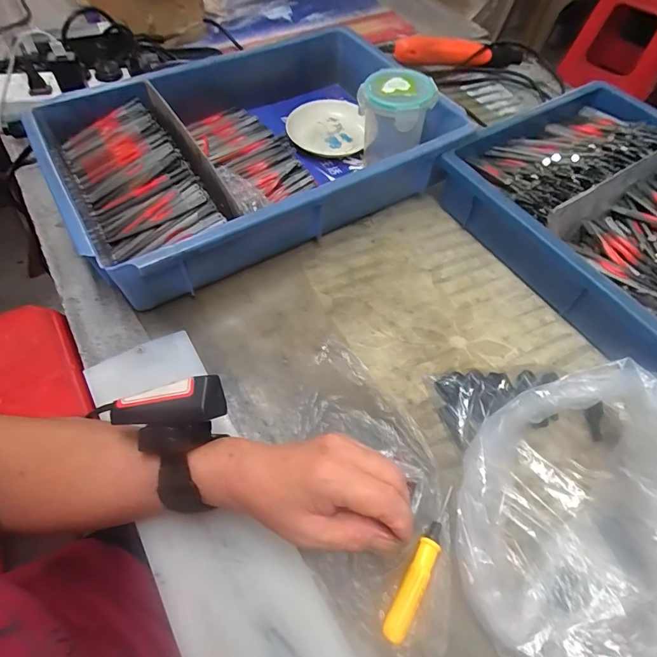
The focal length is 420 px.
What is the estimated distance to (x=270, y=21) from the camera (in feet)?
2.51

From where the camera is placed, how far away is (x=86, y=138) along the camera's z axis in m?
0.49

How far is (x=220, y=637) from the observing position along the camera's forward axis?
0.28m

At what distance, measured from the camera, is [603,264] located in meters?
0.41

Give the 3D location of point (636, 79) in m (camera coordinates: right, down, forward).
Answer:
(1.134, -0.916, 1.535)

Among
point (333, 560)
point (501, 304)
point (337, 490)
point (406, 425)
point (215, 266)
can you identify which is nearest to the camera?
point (337, 490)

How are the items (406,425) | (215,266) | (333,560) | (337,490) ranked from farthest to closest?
(215,266), (406,425), (333,560), (337,490)

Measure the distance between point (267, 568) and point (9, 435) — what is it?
20.1cm

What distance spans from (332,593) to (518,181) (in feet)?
1.37

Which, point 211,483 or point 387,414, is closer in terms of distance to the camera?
point 211,483

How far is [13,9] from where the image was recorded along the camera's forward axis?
808 mm

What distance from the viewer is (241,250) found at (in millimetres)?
409

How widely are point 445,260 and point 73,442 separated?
0.40m

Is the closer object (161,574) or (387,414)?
(161,574)

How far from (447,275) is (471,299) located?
3.8cm

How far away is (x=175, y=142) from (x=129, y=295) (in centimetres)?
20.6

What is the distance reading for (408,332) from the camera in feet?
1.38

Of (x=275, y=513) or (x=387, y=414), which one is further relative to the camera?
(x=387, y=414)

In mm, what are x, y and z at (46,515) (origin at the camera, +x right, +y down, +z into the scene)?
(-183, 121, 271)

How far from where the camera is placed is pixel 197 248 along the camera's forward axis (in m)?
0.37

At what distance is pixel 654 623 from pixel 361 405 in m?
0.23

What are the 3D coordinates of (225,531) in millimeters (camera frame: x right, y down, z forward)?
(-76, 150, 308)

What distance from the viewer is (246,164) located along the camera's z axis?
1.646 feet
